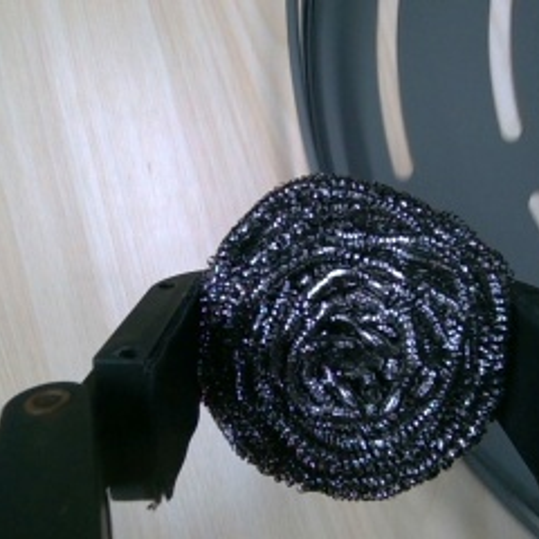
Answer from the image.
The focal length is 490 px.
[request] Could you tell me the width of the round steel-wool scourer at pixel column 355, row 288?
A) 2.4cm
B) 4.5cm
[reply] B
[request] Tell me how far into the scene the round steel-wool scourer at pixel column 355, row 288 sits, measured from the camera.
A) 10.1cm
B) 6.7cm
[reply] B
